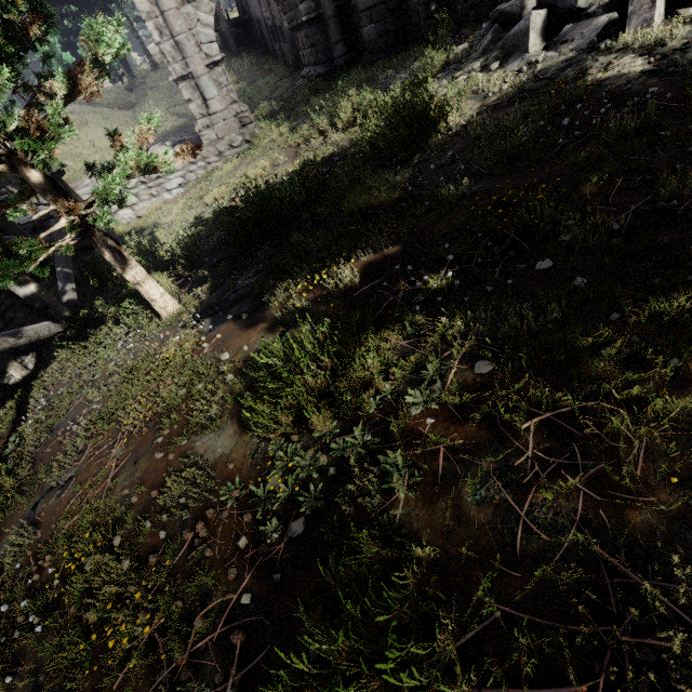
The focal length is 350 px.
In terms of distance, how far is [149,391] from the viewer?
452 cm

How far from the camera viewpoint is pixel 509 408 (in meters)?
2.24

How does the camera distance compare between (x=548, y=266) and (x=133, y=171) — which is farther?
(x=133, y=171)

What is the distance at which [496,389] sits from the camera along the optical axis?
2203 mm

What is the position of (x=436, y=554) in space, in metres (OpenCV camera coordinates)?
(0.49, 1.12, 1.86)

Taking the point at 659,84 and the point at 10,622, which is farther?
the point at 659,84

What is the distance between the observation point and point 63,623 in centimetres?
287

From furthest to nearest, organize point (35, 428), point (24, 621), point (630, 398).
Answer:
point (35, 428), point (24, 621), point (630, 398)

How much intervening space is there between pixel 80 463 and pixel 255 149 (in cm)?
1241

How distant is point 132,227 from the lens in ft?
45.9

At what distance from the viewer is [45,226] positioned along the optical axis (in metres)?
10.0

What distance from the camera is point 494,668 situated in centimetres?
144

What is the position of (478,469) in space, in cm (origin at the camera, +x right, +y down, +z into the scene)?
(79, 74, 206)

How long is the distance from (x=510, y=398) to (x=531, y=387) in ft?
0.48

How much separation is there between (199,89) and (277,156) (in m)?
6.34

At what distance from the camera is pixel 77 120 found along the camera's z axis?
2033 centimetres

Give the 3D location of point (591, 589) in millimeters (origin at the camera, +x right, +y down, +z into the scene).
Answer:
(1078, 1069, 1517)

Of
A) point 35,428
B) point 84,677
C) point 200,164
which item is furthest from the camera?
point 200,164

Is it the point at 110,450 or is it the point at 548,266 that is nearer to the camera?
the point at 548,266

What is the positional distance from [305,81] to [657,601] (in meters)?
19.2

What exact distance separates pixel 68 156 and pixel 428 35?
18946 millimetres

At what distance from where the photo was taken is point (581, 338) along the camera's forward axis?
220 centimetres

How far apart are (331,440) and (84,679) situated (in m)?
2.37
